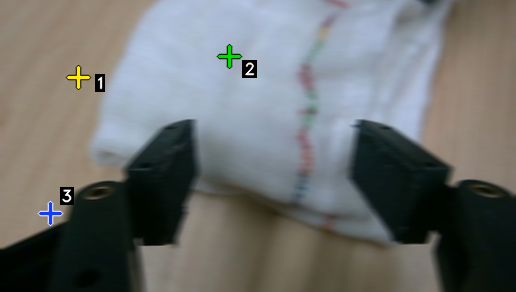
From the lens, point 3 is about 13.5 cm away.
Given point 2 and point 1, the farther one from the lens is point 1.
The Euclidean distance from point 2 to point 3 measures 12.2 cm.
